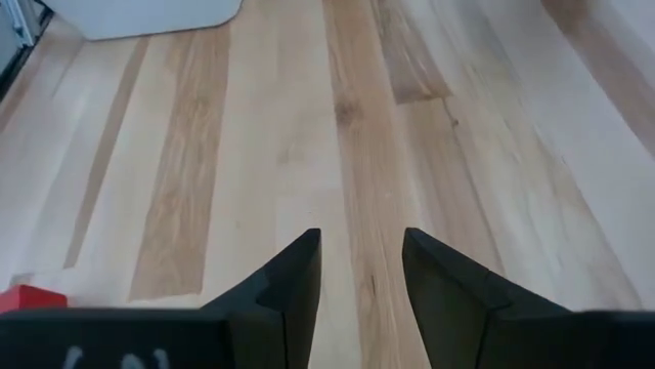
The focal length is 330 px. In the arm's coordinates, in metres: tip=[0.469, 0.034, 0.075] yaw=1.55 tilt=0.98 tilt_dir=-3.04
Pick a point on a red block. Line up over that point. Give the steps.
Red block: pixel (24, 296)
Where the gripper would land: (378, 306)
Error right in the picture ≈ -0.185 m
Error up in the picture ≈ 0.004 m
Picture right, in the arm's axes = (cos(yaw), sin(yaw)) = (cos(1.55), sin(1.55)) = (0.021, 1.000)
Picture up, in the arm's axes = (-sin(yaw), cos(yaw)) = (-1.000, 0.021)
Move = error right × picture right + error up × picture up = -0.185 × (0.021, 1.000) + 0.004 × (-1.000, 0.021) = (-0.008, -0.185) m
New position = tip + move = (0.469, 0.034) + (-0.008, -0.185) = (0.461, -0.151) m
Distance to move = √((-0.008)² + (-0.185)²) = 0.185 m
Lined up before the move (within 0.02 m)? 0.185 ≥ 0.02, so no
